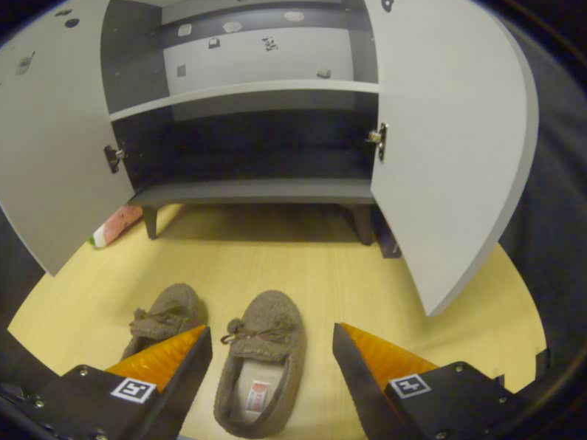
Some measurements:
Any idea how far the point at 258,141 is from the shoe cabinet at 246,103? 12.9 centimetres
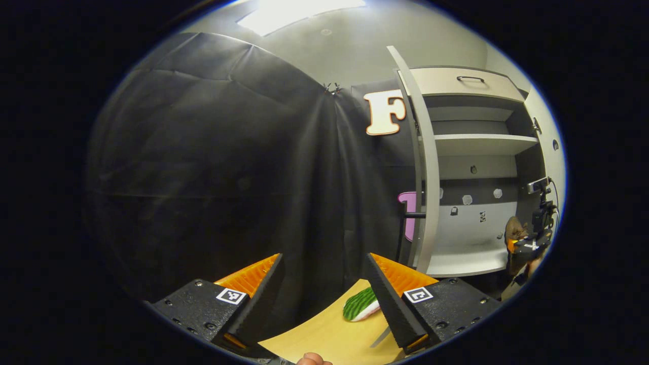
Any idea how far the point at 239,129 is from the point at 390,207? 75.2 centimetres
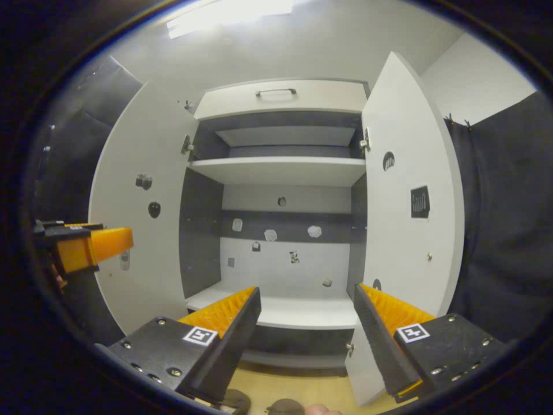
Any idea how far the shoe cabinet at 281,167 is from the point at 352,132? 26.6 centimetres
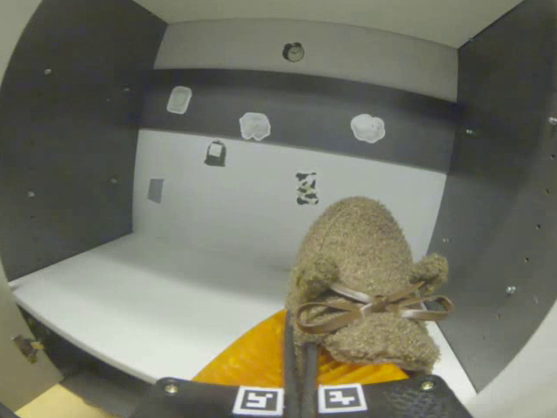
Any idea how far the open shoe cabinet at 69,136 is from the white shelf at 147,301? 24.5 centimetres
